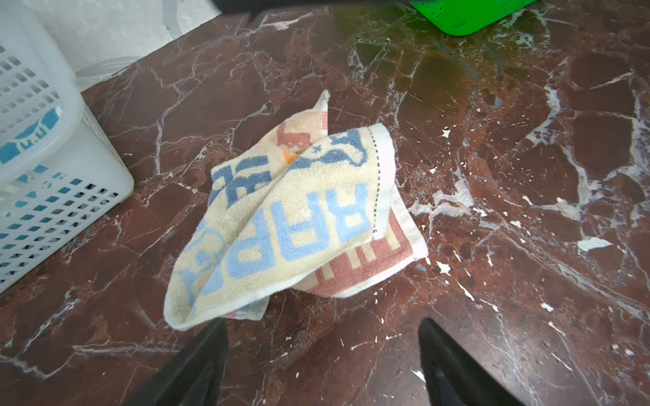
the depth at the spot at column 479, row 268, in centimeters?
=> 20.3 centimeters.
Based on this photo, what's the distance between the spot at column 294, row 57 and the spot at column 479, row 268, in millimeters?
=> 333 millimeters.
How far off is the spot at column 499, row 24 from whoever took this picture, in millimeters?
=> 318 millimeters.
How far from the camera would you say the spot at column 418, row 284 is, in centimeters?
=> 20.3 centimeters.
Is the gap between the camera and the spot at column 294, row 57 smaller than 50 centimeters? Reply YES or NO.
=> YES.
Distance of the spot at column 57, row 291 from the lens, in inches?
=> 8.9 inches.
